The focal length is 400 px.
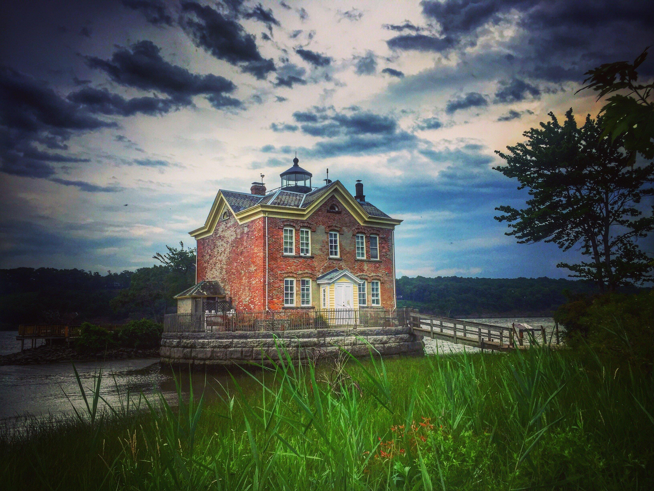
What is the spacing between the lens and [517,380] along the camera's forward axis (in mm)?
2454

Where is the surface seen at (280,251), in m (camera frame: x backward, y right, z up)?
(-23.30, -2.75, -0.32)

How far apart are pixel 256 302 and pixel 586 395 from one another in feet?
67.3

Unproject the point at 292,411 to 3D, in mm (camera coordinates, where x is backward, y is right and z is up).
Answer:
(-2494, -216, -1033)

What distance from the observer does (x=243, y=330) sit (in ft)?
62.3

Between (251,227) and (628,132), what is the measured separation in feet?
69.8

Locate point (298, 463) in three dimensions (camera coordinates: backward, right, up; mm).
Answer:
(-2398, -171, -1309)

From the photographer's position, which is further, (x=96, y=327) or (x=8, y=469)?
(x=96, y=327)

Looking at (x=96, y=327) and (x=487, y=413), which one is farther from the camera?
(x=96, y=327)

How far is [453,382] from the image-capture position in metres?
2.94

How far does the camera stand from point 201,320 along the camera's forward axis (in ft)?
65.6

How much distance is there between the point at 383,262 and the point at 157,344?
19052 millimetres

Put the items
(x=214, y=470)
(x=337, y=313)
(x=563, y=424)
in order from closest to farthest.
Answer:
1. (x=214, y=470)
2. (x=563, y=424)
3. (x=337, y=313)

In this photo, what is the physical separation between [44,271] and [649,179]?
19.4 meters

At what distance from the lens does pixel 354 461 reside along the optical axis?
7.42ft

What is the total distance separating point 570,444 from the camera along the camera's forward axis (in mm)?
2280

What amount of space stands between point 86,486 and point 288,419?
147 centimetres

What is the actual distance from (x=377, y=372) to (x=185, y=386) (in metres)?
13.5

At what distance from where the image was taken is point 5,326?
31.4 feet

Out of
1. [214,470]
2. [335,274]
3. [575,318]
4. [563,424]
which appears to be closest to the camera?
[214,470]

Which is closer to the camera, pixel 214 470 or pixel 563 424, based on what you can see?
pixel 214 470

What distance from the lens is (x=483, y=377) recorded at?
5.14m

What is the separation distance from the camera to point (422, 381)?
555 cm
